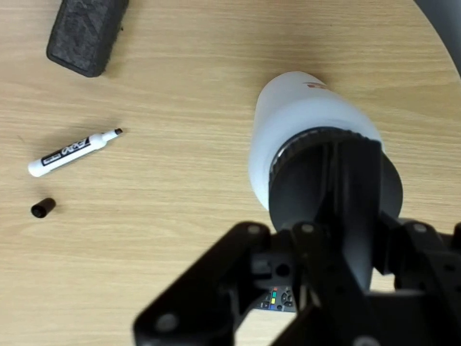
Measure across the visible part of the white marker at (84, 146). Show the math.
Real size ≈ 12.1 cm
Edges: (29, 172), (122, 130)
Size in the image = √((122 − 29)² + (172 − 130)²) = 102 px
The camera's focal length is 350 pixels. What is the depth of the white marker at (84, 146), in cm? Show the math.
Depth = focal length × real size / size in the image = 350 × 12.1 / 102 = 41.5 cm
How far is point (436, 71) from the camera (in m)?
0.41
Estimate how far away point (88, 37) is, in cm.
35.5
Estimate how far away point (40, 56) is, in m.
0.39
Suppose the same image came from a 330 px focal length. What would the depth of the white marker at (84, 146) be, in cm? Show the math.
Depth = focal length × real size / size in the image = 330 × 12.1 / 102 = 39.1 cm
